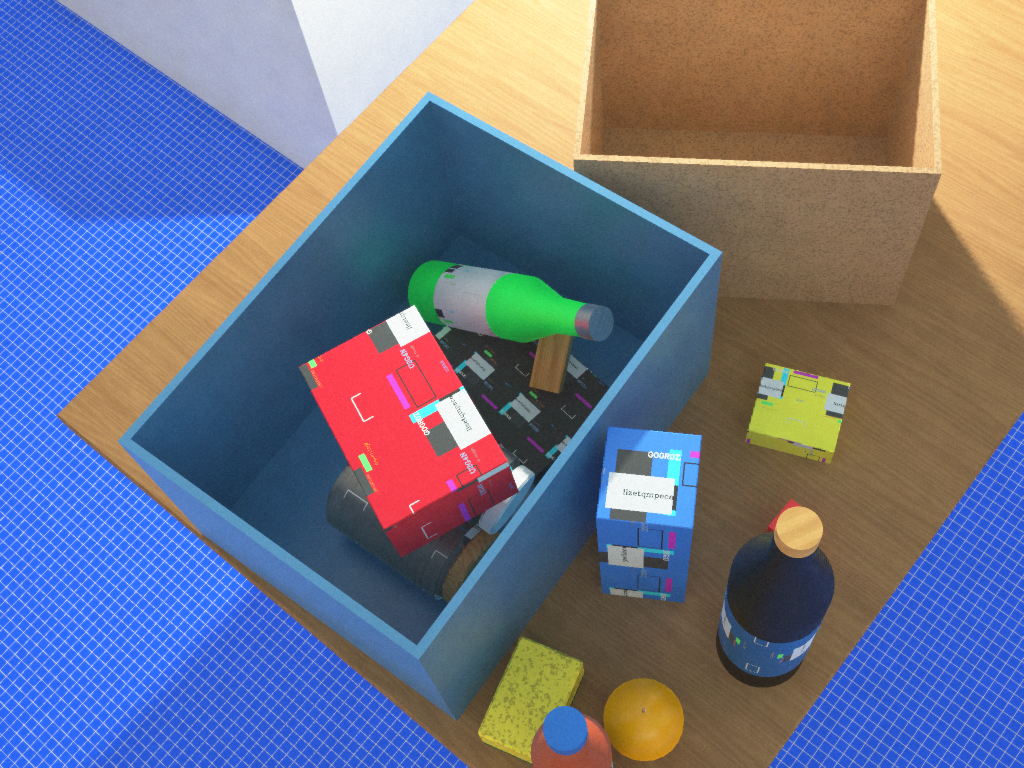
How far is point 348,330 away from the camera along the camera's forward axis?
1230 mm

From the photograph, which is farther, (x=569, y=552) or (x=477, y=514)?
(x=569, y=552)

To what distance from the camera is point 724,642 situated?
1064 millimetres

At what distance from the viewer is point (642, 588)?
1123mm

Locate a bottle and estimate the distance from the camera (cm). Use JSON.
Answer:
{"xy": [570, 741], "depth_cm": 87.5}

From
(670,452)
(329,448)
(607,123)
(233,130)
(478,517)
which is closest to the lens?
(670,452)

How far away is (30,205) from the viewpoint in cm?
235.9

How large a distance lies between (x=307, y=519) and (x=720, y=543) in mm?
379

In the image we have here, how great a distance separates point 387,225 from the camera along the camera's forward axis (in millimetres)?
1186

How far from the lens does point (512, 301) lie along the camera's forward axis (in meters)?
1.14

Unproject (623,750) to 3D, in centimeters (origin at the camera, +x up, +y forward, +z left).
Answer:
(-29.7, 105.5, -9.0)

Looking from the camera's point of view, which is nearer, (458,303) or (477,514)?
(477,514)

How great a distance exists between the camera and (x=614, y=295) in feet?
3.98

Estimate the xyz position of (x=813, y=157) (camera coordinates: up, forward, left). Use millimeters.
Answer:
(232, 1330, -308)

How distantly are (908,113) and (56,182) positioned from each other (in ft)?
5.52

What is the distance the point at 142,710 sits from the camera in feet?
6.36

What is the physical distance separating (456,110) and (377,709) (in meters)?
1.07

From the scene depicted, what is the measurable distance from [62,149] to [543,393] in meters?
1.54
